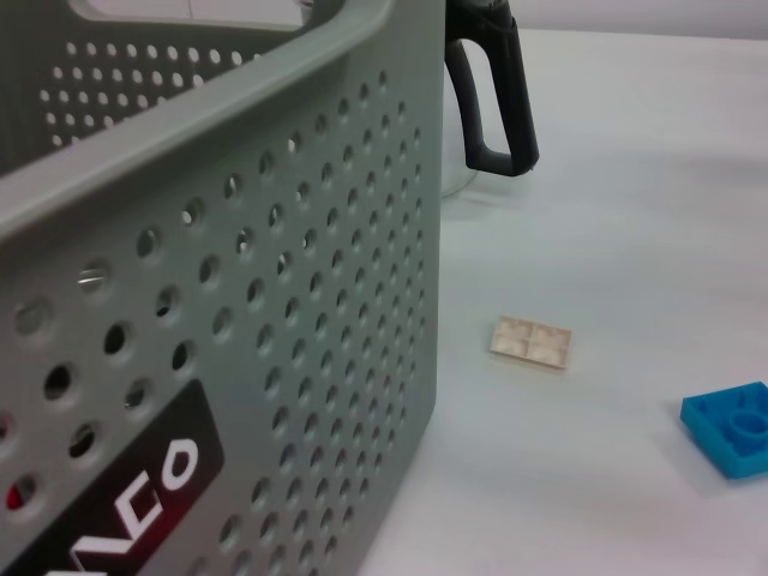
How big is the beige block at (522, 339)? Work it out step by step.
True size: about 3.2 cm
Opposite edges: (492, 333), (568, 350)
Size in pixels = sqrt((568 - 492)^2 + (350 - 333)^2) = 78 px
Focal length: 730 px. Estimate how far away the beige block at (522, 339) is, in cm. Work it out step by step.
Depth = focal length * true size / size in pixels = 730 * 3.2 / 78 = 29.9 cm
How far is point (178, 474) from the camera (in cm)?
12.0
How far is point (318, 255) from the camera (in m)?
0.15
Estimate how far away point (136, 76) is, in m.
0.30
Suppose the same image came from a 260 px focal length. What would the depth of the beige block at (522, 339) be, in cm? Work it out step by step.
Depth = focal length * true size / size in pixels = 260 * 3.2 / 78 = 10.7 cm
